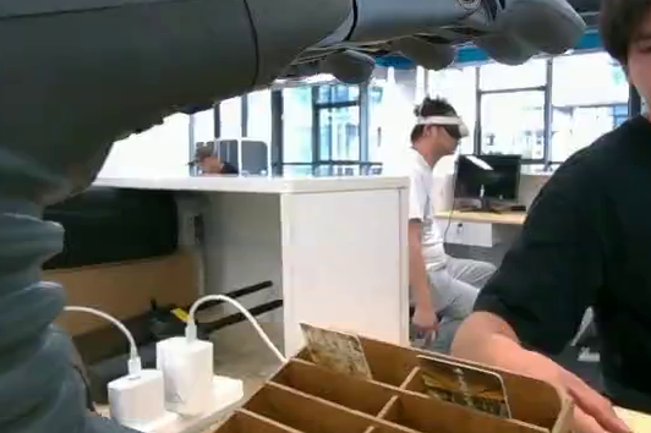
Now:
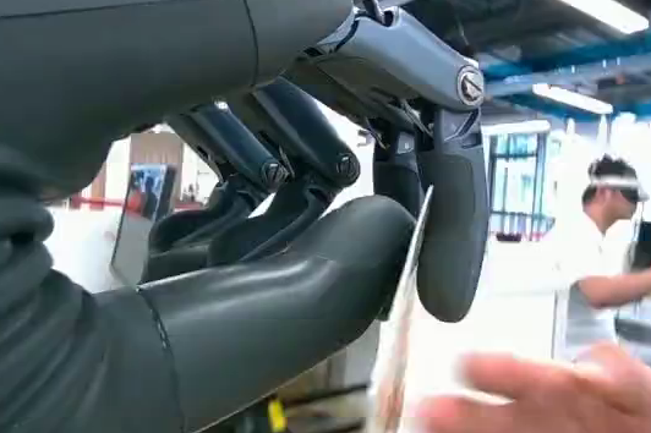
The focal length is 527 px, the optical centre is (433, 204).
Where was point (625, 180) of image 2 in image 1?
[448, 119]
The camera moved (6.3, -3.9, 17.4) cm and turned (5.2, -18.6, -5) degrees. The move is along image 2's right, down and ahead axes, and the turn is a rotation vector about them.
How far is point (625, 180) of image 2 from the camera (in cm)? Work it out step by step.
Match in image 1: (448, 119)
Lens distortion: small
With the camera's turn undone = (448, 119) rotated by (-5.2, 18.6, 5) degrees = (632, 173)
Shift in x = 632 - 625 = 7 px, too small to triangulate
Estimated depth ~ 189.7 cm
